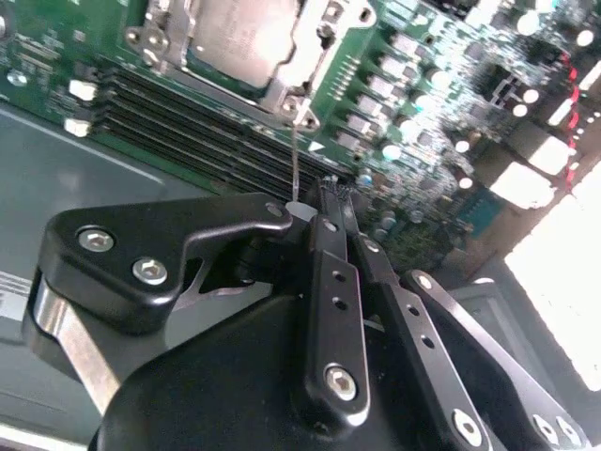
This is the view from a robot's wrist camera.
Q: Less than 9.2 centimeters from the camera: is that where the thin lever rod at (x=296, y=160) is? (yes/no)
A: no
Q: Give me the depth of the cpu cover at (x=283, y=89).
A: 0.179 meters
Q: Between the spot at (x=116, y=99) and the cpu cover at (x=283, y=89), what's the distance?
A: 0.087 meters
